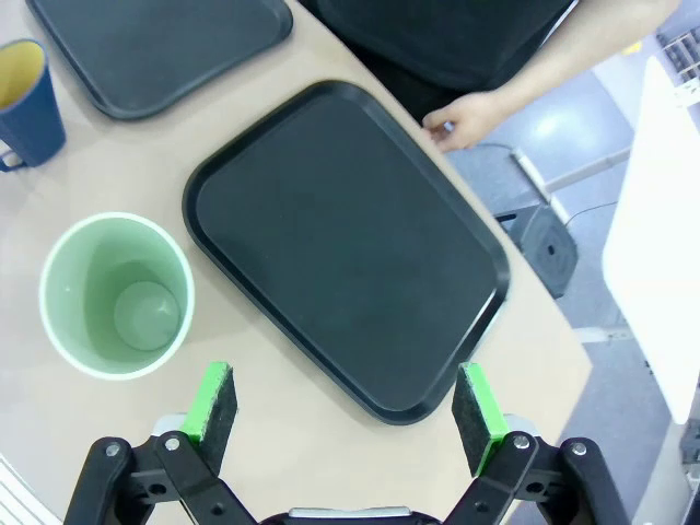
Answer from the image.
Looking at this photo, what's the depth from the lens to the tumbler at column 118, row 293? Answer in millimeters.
approx. 309 mm
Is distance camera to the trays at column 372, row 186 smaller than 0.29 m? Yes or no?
no
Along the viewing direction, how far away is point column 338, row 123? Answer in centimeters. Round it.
approx. 43 cm
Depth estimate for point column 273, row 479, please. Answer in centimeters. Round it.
approx. 35 cm
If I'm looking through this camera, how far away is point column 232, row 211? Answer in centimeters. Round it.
approx. 37 cm
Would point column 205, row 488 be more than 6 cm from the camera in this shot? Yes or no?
yes
